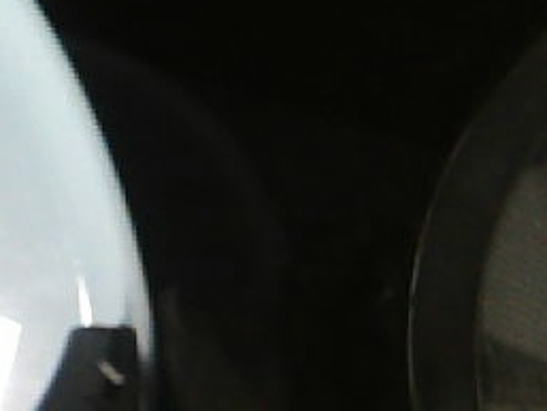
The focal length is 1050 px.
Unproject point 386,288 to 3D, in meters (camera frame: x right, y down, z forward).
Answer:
(0.023, 0.017, 0.222)

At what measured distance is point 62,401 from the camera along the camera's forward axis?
3.70 inches

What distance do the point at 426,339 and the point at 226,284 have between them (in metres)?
0.043

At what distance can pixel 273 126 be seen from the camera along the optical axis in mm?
226

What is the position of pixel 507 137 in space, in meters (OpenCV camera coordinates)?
(0.044, -0.013, 0.207)

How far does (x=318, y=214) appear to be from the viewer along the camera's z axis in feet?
0.736

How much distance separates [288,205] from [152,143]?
0.032 meters

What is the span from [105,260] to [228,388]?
0.097ft

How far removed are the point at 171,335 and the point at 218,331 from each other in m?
0.118

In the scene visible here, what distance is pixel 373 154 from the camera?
22.4 centimetres

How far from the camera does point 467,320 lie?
20.7 centimetres

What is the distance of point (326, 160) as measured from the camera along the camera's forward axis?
22.5 centimetres

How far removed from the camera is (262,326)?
0.224 meters

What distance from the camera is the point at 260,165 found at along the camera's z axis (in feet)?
0.740

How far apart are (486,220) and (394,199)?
0.022 metres

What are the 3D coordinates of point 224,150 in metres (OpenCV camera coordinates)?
(-0.010, -0.012, 0.226)

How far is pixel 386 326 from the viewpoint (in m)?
0.222
